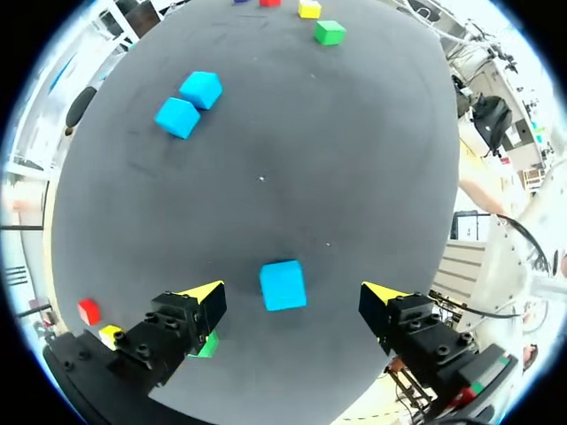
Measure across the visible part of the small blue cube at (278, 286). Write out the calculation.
Real span ≈ 3.0 cm
Edges: (262, 289), (304, 282)
Span in pixels = √((304 − 262)² + (289 − 282)²) = 43 px
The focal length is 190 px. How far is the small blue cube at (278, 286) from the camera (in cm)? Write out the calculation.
Distance = focal length × real span / span in pixels = 190 × 3.0 / 43 = 13.3 cm
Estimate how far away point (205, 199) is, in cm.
15.6
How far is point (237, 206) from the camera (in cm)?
15.7
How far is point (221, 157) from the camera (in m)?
0.158
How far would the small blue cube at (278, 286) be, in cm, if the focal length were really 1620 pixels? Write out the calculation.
Distance = focal length × real span / span in pixels = 1620 × 3.0 / 43 = 113.0 cm
